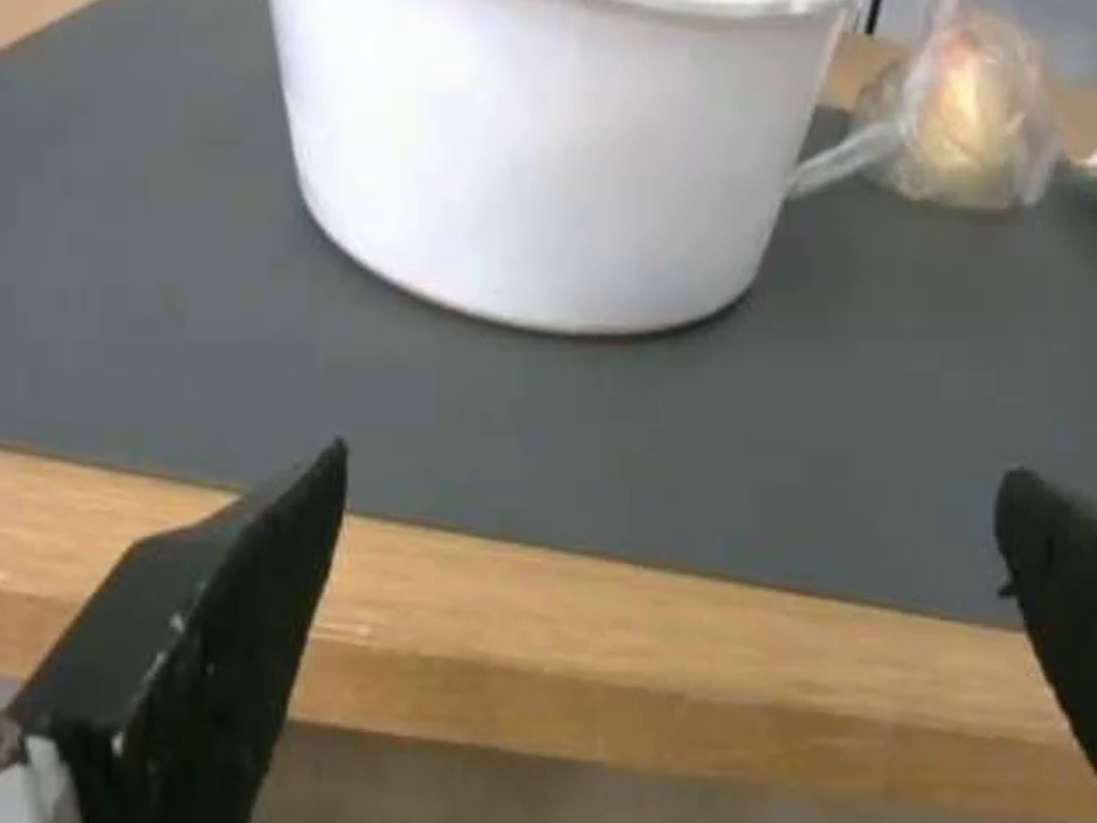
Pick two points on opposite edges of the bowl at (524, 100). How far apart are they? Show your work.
Physical size ≈ 18.5 cm
Opposite edges: (283, 100), (816, 100)
Size in the image = 816 − 283 = 533 px
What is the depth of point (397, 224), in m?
0.279
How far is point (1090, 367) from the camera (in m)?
0.356
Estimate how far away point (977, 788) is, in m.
0.220
